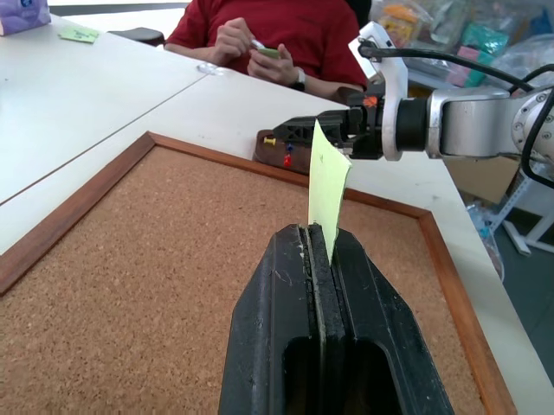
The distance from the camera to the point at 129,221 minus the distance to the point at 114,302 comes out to 5 cm.
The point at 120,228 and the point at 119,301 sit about 6 cm from each other.
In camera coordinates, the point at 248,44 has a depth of 75 cm.
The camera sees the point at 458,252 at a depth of 34 cm.
